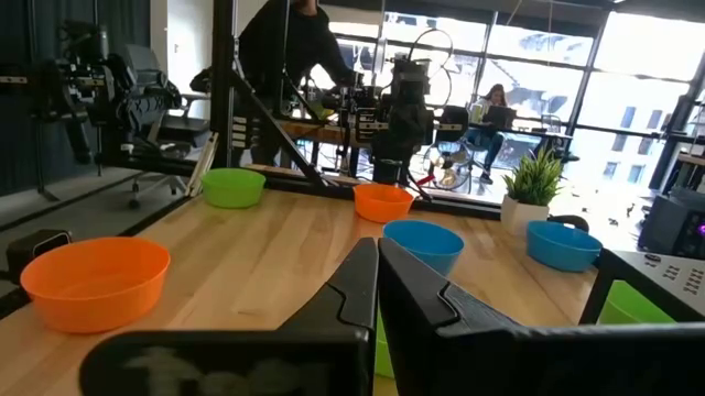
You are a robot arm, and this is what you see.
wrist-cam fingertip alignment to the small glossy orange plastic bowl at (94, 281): 28.6cm to the left and 16.2cm down
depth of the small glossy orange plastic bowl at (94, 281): 37.9cm
